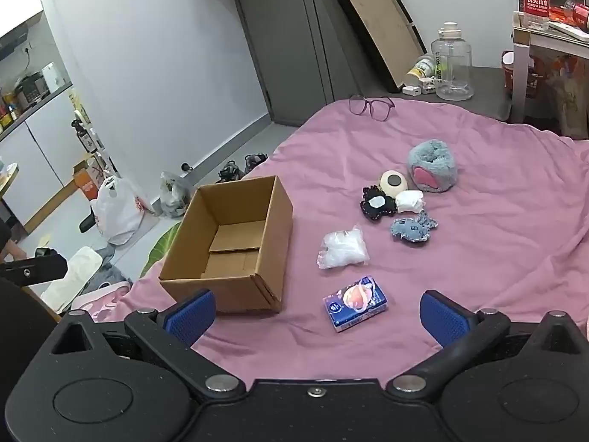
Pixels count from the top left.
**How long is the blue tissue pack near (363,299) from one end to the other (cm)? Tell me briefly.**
I'd put the blue tissue pack near (363,299) at 7.2 centimeters.

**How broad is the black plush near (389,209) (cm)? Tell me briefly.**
About 5.5 centimeters, judging by the image.

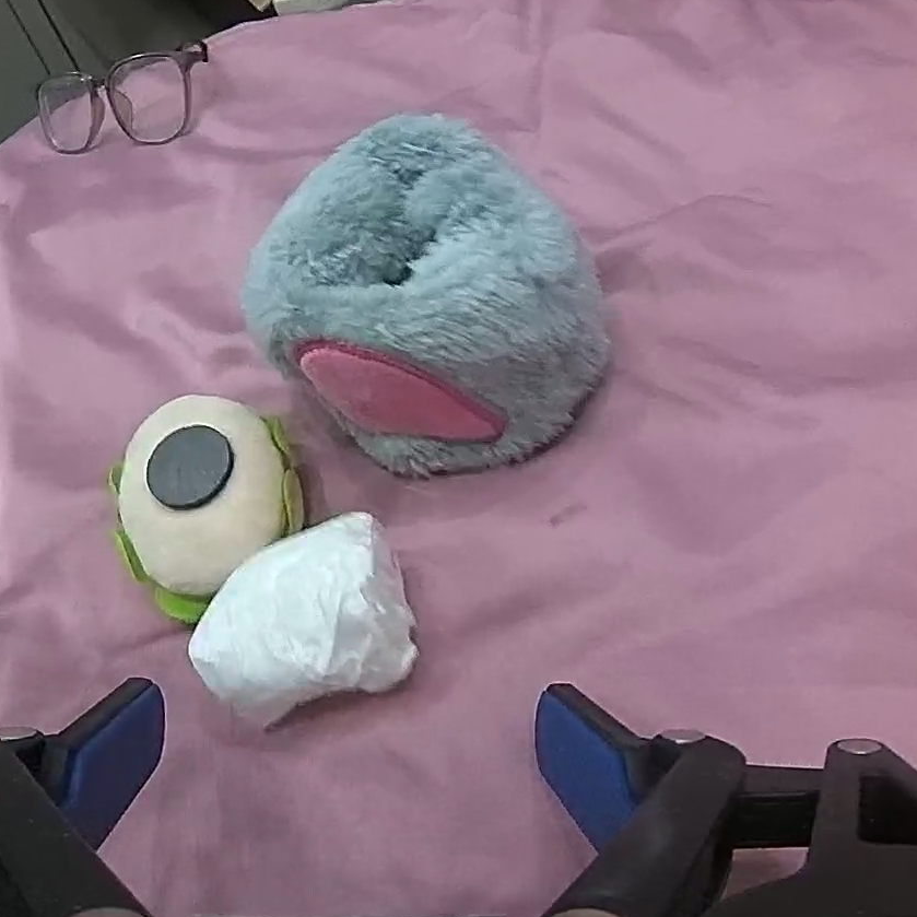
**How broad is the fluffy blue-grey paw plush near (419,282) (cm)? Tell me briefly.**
About 9.2 centimeters, judging by the image.

